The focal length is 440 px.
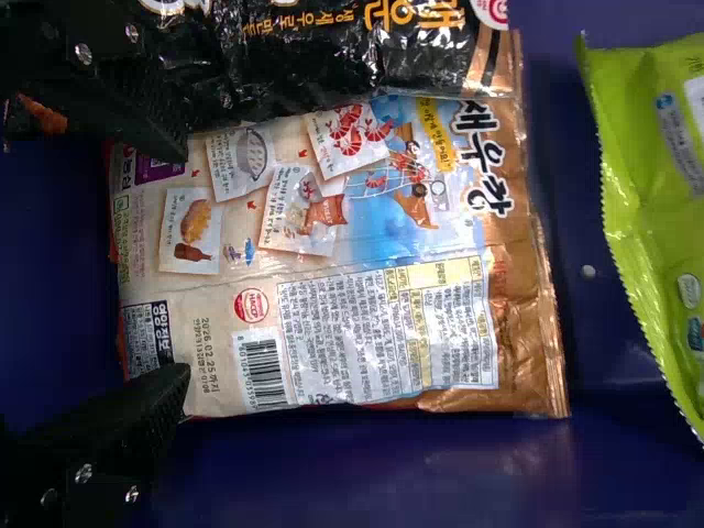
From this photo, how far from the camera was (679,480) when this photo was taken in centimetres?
14.0

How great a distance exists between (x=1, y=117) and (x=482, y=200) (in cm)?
19.5

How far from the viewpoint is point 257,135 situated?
0.652ft

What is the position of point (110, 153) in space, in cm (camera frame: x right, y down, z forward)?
(-12.9, -5.7, 22.5)

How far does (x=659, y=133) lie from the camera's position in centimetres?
16.6

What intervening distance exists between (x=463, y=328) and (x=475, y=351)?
12 mm

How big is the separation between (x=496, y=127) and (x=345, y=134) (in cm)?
6.6

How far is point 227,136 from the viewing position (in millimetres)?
202

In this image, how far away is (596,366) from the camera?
21.1 cm

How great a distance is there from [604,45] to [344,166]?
0.138 metres

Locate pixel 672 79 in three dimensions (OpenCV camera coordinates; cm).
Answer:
(12.0, -6.9, 16.3)

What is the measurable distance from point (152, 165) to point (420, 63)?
135 millimetres

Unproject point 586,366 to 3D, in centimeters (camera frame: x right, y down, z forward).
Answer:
(11.3, 5.2, 21.2)

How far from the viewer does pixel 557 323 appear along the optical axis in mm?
195

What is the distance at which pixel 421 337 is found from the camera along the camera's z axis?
187 millimetres

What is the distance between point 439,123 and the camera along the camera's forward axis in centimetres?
18.7

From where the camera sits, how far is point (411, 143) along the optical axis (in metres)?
0.187

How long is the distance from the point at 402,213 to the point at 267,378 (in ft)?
0.305
